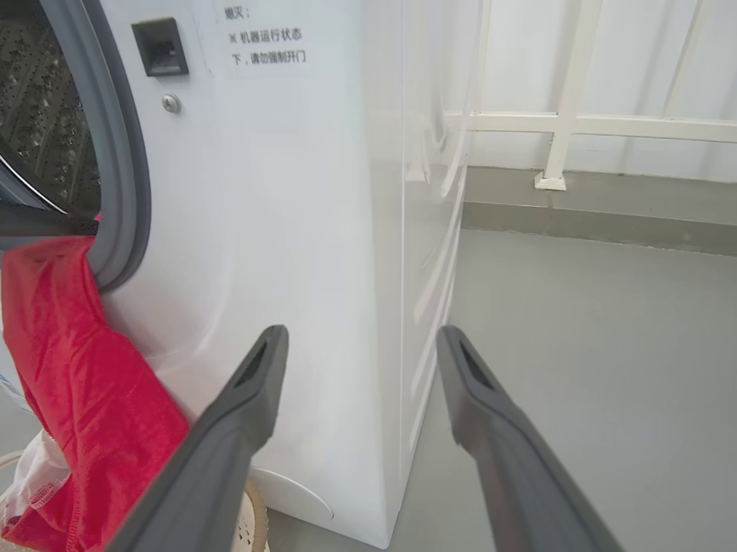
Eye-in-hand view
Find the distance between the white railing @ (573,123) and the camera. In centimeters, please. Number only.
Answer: 85.7
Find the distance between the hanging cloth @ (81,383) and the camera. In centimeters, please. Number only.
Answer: 27.1
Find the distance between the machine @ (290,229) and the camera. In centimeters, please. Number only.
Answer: 17.0
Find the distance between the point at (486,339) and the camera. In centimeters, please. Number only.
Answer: 66.8
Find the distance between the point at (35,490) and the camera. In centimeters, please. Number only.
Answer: 36.2
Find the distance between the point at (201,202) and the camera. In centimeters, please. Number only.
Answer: 19.9
